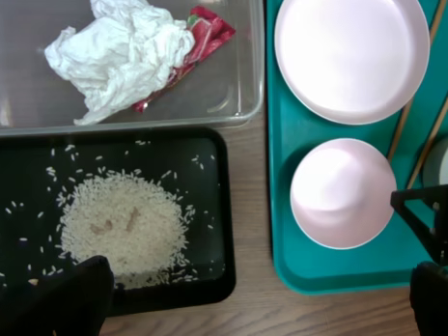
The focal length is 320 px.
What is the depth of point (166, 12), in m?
0.301
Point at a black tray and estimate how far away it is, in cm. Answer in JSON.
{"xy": [4, 163], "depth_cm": 32.8}
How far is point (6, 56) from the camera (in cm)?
32.2
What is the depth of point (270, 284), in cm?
38.1
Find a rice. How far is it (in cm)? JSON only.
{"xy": [115, 229], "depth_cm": 34.7}
